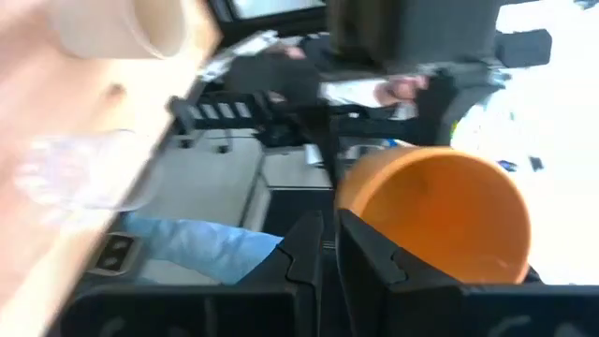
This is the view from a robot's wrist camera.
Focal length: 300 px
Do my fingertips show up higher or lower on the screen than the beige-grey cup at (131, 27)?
lower
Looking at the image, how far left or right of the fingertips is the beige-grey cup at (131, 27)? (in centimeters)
15.3 cm left
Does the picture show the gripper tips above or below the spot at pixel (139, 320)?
above
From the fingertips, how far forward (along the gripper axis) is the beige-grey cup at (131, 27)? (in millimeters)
around 180 mm
